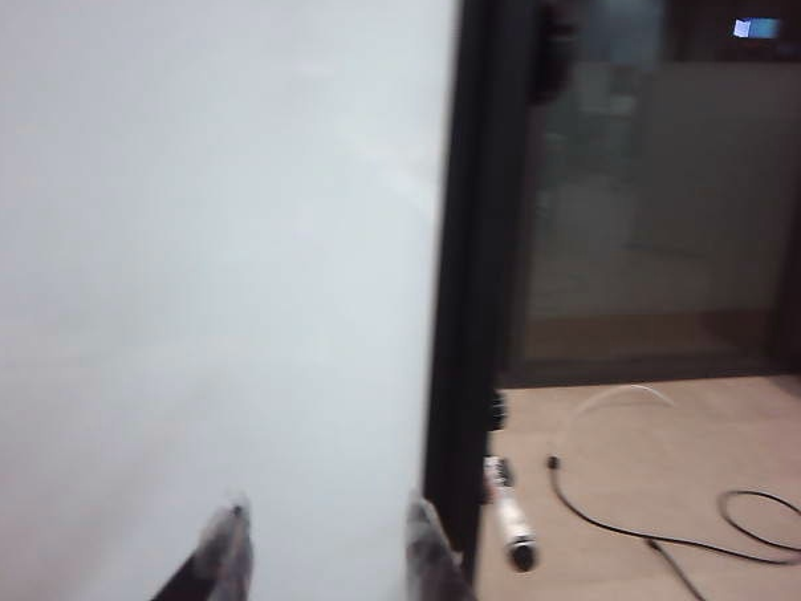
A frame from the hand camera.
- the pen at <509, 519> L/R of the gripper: Right
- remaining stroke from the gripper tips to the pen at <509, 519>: 0.162 meters
